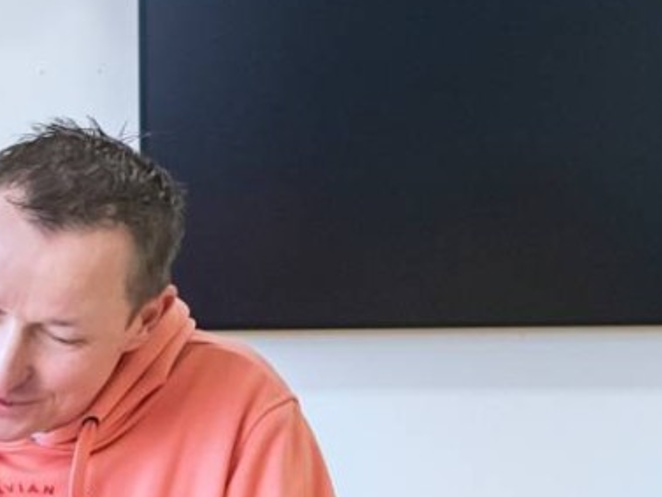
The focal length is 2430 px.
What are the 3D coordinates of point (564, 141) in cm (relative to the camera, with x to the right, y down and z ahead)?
(36, -16, 372)

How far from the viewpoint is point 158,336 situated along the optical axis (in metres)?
2.06

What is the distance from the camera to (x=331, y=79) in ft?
12.2

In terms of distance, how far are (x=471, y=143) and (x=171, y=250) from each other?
1750 millimetres

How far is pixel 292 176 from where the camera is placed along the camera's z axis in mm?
3723

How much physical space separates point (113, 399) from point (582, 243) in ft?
5.81

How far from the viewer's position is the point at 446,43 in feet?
12.2

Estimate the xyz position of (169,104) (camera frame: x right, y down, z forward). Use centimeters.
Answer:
(-24, -22, 372)

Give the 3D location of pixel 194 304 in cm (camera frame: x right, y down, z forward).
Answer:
(-21, 9, 375)

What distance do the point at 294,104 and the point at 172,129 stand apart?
0.19 meters

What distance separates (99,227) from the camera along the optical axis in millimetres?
1914

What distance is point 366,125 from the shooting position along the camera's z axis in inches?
147

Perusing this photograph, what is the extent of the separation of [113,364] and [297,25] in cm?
178

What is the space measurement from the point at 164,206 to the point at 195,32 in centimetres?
172

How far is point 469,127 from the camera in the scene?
3.72 meters

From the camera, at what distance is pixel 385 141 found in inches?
146

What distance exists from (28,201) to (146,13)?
184 cm

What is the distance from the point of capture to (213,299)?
12.3 ft
